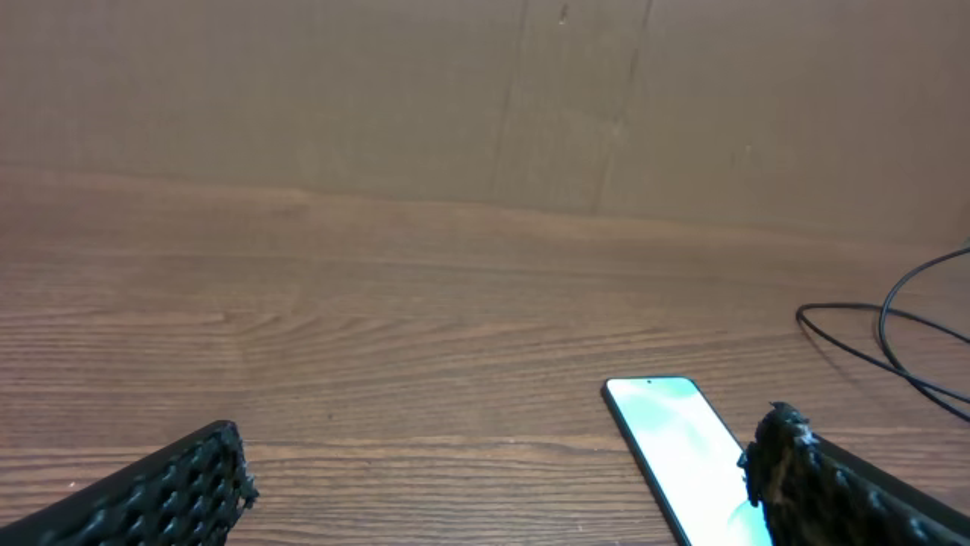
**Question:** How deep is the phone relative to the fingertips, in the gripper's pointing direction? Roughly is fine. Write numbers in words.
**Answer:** one hundred sixty-seven millimetres

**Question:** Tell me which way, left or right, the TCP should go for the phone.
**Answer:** right

